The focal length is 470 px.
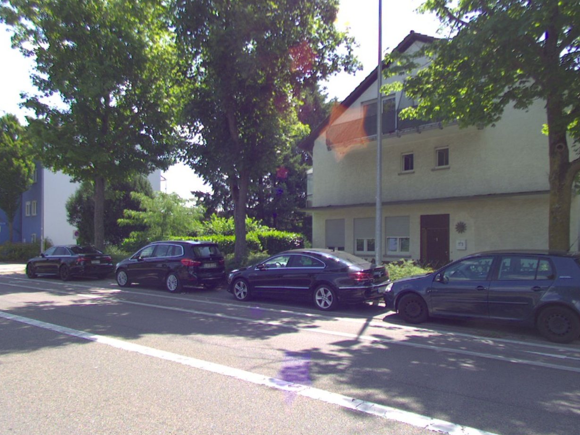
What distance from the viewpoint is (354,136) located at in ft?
70.0

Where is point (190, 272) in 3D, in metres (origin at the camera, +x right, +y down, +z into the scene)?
(-3.02, 1.62, 14.10)

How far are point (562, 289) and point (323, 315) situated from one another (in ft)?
15.3

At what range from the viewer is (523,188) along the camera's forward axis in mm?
17469

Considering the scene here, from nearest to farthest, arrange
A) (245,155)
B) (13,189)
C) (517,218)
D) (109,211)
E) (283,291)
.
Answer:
(283,291) < (245,155) < (517,218) < (109,211) < (13,189)

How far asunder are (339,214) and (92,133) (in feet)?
40.5

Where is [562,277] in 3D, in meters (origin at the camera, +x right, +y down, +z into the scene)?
(4.50, 0.97, 8.02)

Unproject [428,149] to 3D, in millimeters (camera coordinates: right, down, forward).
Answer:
(5792, -2790, 20229)

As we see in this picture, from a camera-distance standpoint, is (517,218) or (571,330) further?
(517,218)

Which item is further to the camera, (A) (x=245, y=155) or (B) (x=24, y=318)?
(A) (x=245, y=155)

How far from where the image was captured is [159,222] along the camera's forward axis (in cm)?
2529

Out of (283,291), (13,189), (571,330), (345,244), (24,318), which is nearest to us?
(571,330)

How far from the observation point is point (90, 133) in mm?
22089

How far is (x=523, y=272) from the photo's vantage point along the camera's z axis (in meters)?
9.75

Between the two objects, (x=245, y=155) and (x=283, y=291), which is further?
(x=245, y=155)

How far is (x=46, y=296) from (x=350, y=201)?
570 inches

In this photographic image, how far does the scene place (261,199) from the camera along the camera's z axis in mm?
38189

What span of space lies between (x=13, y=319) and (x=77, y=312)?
138 cm

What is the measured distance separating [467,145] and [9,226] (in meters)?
37.1

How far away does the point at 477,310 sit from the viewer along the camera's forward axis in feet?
28.8

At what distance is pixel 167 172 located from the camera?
25.3m

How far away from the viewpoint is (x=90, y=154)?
21.4m

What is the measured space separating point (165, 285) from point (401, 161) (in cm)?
1196
